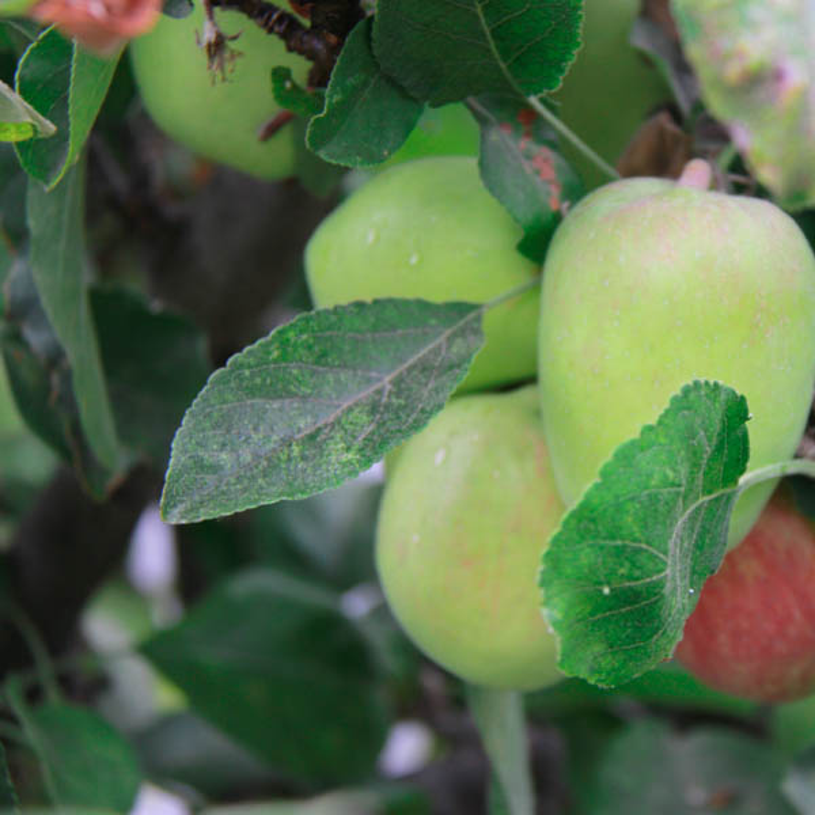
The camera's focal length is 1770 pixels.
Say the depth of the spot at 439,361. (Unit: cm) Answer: 39.4
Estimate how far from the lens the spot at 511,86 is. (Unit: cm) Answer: 39.8
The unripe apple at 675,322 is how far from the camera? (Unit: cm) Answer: 36.3
